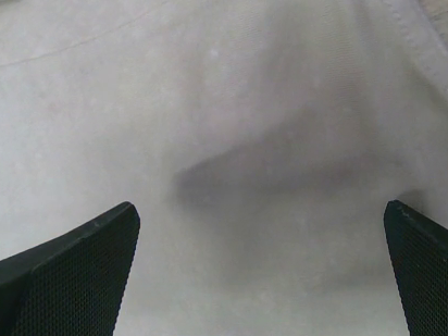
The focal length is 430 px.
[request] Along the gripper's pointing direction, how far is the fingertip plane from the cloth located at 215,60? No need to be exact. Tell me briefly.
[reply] The axial distance from the jaws to the cloth located at 215,60 is 0.05 m.
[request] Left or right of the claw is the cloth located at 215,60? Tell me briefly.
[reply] From the hand's current position, the cloth located at 215,60 is to the left.
